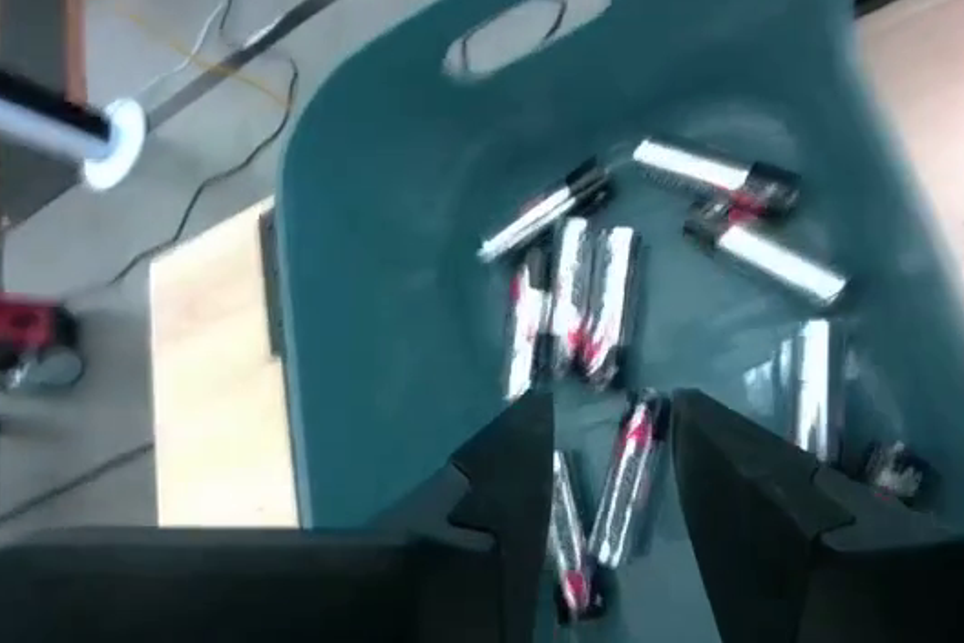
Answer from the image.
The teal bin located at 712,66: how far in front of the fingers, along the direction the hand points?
8.7 cm
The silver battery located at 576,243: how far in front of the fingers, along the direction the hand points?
8.9 cm
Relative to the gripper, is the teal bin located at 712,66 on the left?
No
